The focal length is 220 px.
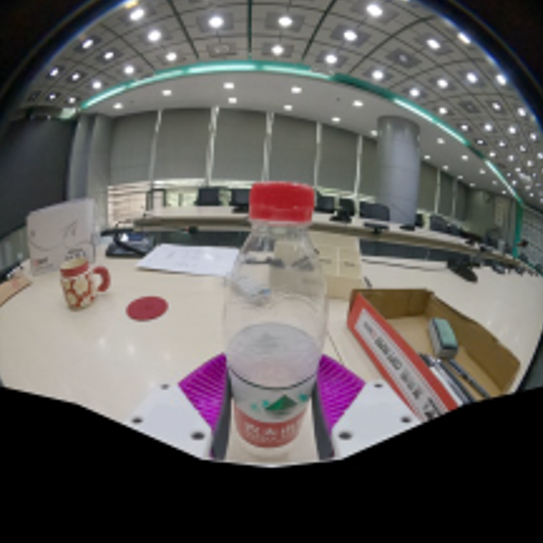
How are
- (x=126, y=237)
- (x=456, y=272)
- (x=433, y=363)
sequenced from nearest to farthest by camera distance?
(x=433, y=363)
(x=126, y=237)
(x=456, y=272)

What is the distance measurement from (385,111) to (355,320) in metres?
4.742

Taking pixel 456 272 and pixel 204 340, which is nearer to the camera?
pixel 204 340

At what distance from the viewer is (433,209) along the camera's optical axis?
5.926 meters

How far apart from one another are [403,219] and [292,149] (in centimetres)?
310.2

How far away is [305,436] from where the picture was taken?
0.179 m

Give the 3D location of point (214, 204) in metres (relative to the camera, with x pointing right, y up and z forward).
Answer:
(-1.250, 1.466, 4.586)

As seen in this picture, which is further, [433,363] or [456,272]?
[456,272]

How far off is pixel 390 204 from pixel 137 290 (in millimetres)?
4450

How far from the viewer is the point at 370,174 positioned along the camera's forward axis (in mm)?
5456

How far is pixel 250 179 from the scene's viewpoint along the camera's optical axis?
4886mm

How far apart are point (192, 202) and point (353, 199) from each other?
424.4 cm

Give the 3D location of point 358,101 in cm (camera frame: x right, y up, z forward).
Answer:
(163.7, 319.8, 293.6)

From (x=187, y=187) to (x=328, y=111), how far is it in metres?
3.669

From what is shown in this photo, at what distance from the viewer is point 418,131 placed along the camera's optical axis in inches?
121.43

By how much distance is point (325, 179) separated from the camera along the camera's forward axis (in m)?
5.285

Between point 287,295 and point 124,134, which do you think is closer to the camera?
point 287,295

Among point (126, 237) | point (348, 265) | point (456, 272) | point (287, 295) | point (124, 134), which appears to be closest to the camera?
point (287, 295)

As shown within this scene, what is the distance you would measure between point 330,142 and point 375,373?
6011 millimetres

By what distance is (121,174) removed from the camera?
3932 millimetres

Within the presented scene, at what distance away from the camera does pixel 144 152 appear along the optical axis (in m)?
3.904

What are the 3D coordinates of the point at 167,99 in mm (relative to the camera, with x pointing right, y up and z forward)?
(-2177, 3551, 3033)

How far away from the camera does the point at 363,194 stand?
18.523 feet
